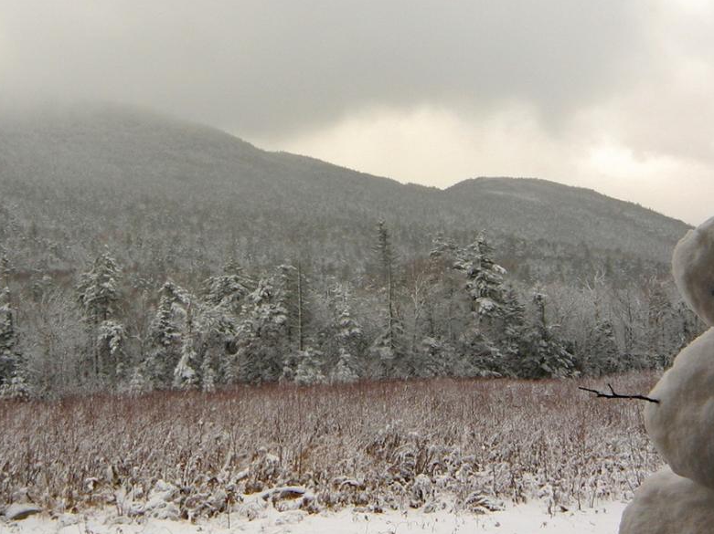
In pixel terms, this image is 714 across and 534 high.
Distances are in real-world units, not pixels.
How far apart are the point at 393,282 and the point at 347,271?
18.9 meters

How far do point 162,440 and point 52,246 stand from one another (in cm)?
6950

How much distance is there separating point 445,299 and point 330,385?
15846mm

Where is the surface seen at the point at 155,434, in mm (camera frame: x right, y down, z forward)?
(-2762, 2326, 8733)

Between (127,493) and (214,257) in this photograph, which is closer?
(127,493)

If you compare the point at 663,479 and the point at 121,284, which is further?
the point at 121,284

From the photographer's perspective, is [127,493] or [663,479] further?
[127,493]

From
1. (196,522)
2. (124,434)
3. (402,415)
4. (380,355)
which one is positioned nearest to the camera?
(196,522)

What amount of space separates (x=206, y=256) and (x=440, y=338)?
45384 millimetres

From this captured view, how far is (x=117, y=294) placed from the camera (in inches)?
1558

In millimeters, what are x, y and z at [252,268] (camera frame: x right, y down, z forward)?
(-9677, 197, 58661)

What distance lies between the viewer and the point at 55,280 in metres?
59.4

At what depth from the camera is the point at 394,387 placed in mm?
19105

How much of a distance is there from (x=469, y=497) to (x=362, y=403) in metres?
6.83

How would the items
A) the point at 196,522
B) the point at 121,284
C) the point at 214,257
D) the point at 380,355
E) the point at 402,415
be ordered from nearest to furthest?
the point at 196,522 < the point at 402,415 < the point at 380,355 < the point at 121,284 < the point at 214,257

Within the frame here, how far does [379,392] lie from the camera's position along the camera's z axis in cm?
1683

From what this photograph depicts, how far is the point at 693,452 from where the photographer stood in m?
1.97

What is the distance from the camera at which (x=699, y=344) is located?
2082 millimetres

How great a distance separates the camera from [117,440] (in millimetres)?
8480

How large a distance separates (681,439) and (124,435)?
8405mm

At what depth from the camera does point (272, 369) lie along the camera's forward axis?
3294cm

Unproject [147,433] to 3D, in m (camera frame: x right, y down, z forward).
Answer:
(-2.93, 2.34, 8.89)

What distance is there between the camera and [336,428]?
971 centimetres
